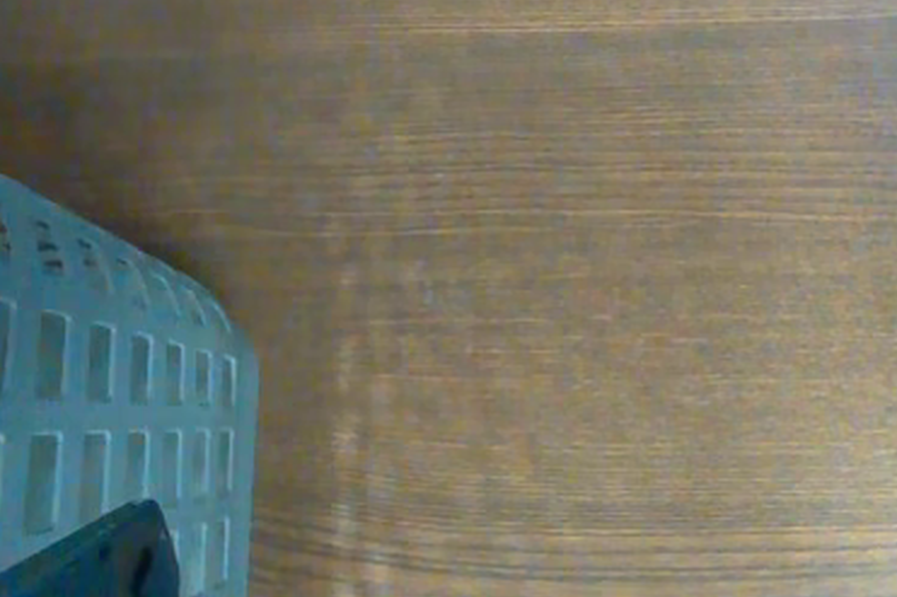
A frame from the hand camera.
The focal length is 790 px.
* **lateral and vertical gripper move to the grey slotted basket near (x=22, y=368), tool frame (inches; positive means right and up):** (-6.0, -2.0)
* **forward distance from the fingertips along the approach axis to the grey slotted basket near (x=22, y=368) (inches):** 4.4
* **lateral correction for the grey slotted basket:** left
